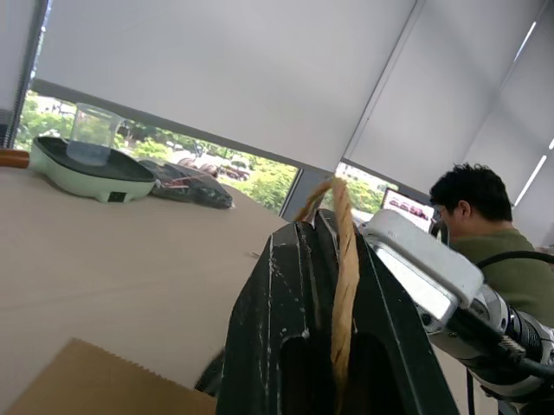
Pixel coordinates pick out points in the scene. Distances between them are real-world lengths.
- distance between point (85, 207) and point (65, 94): 14.9 inches.
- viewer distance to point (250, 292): 2.5 inches.
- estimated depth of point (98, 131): 22.4 inches.
